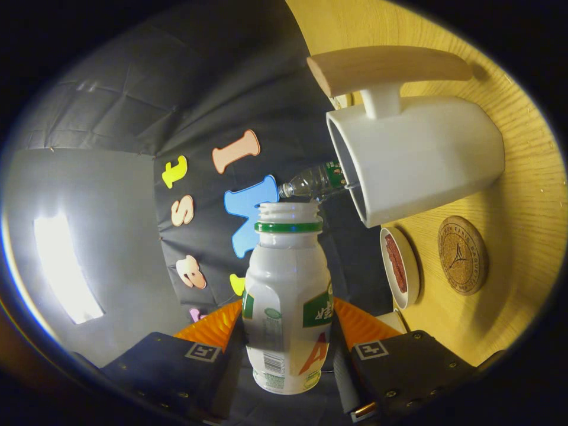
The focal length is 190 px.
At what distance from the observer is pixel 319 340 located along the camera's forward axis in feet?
0.300

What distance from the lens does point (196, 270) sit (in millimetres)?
1038

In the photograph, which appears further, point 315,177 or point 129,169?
point 129,169

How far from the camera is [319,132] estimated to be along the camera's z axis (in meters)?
0.751

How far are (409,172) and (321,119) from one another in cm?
81.8

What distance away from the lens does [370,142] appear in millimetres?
61

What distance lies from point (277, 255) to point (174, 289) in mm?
1632

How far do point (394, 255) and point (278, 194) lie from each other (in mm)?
605

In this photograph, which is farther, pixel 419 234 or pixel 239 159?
pixel 239 159

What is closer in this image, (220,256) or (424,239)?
(424,239)

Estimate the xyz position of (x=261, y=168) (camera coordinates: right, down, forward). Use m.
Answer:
(-0.101, -0.229, 0.857)

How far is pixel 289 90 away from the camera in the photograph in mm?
729

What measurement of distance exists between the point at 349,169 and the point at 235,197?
2.740 feet

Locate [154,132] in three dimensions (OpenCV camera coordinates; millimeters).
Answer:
(-887, -640, 994)

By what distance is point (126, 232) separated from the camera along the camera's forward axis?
1.142 m

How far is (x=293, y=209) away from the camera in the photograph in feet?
0.323

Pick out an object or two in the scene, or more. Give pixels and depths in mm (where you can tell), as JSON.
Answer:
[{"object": "coaster", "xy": [462, 254]}, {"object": "cup", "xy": [420, 160], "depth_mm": 56}, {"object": "uncapped bottle", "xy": [287, 307], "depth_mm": 87}]

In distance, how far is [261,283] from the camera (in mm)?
93
